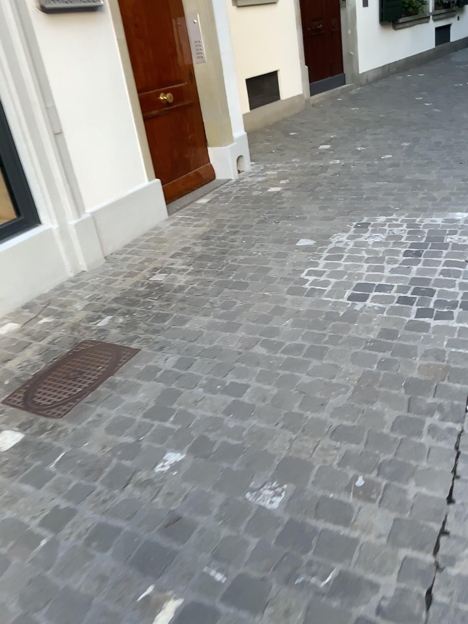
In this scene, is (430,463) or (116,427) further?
(116,427)

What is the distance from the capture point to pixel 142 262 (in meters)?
3.47

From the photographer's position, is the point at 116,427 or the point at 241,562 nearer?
the point at 241,562

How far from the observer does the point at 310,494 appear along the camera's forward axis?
1631 mm

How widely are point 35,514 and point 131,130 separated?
2877 mm

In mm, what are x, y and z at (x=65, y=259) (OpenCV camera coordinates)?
(-1056, -327, 3405)

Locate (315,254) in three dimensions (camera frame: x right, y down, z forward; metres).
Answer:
(0.48, -0.34, 3.18)

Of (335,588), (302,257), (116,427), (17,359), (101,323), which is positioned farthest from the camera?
(302,257)

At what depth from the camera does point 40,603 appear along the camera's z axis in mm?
1429

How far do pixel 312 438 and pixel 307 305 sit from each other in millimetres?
930

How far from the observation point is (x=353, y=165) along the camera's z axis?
4.75 metres

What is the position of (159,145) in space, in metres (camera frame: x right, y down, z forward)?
(-0.60, -1.35, 4.40)

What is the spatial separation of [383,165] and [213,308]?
8.65 ft

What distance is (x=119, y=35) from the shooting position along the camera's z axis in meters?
3.62

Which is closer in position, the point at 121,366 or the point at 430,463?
the point at 430,463

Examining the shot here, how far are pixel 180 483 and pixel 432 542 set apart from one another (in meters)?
0.76

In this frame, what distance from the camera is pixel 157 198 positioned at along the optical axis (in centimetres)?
410

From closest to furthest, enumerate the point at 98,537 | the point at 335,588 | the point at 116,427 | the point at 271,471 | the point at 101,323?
the point at 335,588 < the point at 98,537 < the point at 271,471 < the point at 116,427 < the point at 101,323

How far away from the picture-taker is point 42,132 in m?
3.15

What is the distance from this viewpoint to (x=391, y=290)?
2663 millimetres

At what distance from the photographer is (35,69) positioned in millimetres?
3038

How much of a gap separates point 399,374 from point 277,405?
0.49 meters

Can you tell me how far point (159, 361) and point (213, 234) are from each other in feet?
5.10
